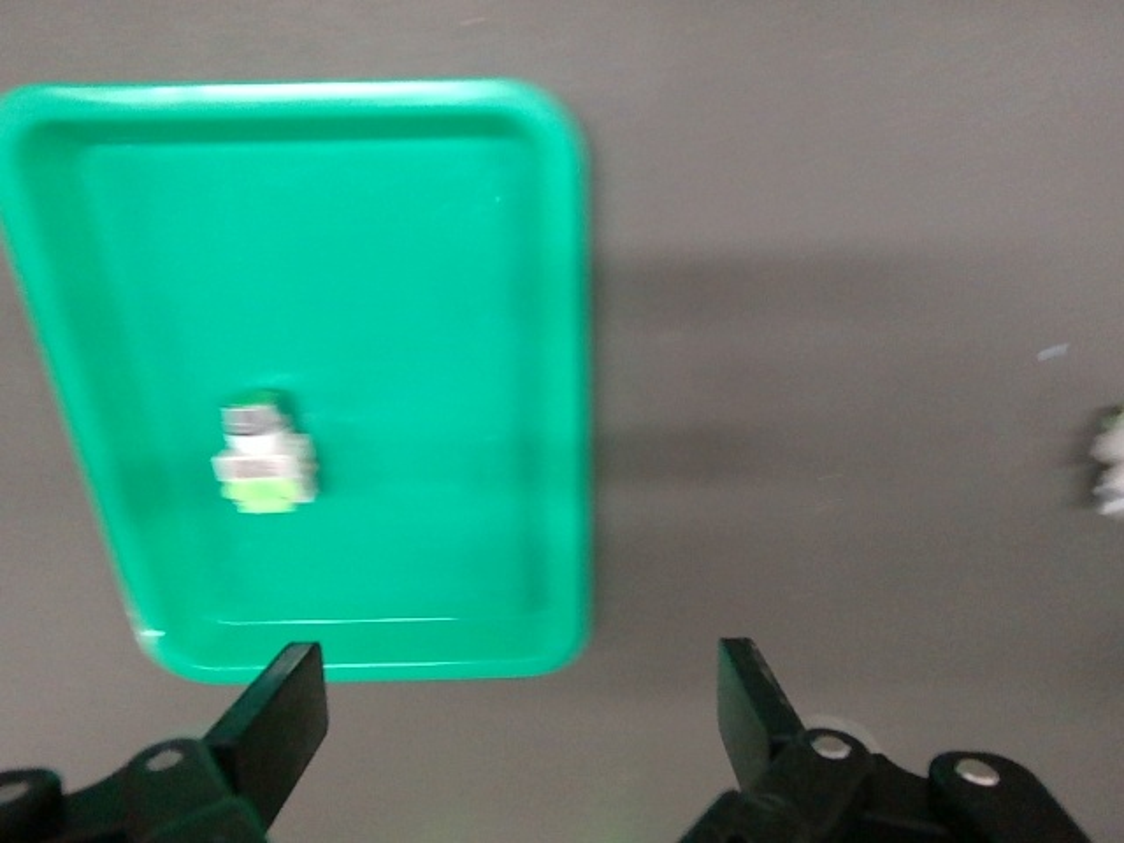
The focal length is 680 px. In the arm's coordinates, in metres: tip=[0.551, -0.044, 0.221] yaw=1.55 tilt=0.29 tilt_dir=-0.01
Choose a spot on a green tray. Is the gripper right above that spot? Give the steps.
Green tray: pixel (547, 352)
Going straight down, the gripper lands at: (543, 406)
Offset right in the image ≈ 0.003 m
Offset up in the image ≈ 0.029 m
Image right, in the arm's axes = (cos(yaw), sin(yaw)) = (cos(1.55), sin(1.55)) = (0.021, 1.000)
Image up, in the arm's axes = (-sin(yaw), cos(yaw)) = (-1.000, 0.021)
Move = offset right × image right + offset up × image up = 0.003 × (0.021, 1.000) + 0.029 × (-1.000, 0.021) = (-0.029, 0.004) m
Goal = tip + move = (0.551, -0.044) + (-0.029, 0.004) = (0.522, -0.040) m
Length of the move = √((-0.029)² + 0.004²) = 0.029 m
Lined up (within 0.02 m)? 0.029 ≥ 0.02, so no
